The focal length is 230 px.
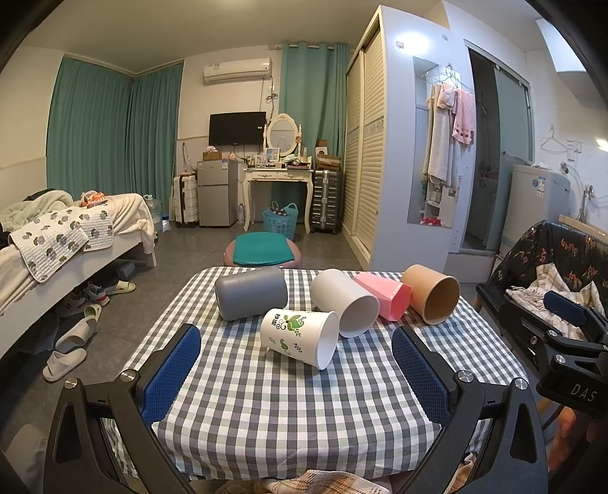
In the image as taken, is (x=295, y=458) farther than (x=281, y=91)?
No

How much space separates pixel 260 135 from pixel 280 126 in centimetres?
26.8

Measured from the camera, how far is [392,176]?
127.6 cm

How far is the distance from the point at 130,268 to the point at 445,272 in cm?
242.2

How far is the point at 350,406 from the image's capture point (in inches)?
8.12

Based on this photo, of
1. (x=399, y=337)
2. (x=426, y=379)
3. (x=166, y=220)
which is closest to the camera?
(x=426, y=379)

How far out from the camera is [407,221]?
1.383 meters

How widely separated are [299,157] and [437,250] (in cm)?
181.5

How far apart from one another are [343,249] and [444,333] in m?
1.862

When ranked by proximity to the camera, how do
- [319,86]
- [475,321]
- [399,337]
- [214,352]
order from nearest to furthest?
[399,337], [214,352], [475,321], [319,86]

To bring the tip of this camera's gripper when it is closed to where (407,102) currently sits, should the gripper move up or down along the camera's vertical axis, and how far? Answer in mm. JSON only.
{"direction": "up", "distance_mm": 1010}

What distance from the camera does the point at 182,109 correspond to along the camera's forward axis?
2450mm

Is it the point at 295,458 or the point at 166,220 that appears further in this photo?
the point at 166,220

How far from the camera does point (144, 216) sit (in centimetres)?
140.1

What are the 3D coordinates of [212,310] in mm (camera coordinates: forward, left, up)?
(365, 136, -82)

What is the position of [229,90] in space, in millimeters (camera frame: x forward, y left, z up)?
(2333, 848, 2188)

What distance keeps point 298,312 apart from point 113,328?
120.4 centimetres

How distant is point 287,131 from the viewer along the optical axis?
2.491 metres

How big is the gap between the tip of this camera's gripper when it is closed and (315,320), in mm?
124

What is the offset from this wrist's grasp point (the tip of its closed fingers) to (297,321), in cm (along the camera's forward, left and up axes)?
(12.6, -0.3, -3.3)

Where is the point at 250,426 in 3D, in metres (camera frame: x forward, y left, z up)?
(0.180, 0.043, -0.159)

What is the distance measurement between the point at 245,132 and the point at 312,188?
45.28 inches

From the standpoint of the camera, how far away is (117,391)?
0.051m

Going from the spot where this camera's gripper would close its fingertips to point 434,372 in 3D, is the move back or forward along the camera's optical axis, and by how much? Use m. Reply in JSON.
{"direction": "back", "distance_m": 0.063}

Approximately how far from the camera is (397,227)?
139.8 centimetres

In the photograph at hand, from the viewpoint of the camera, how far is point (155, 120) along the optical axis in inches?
99.44

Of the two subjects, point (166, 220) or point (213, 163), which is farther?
point (166, 220)
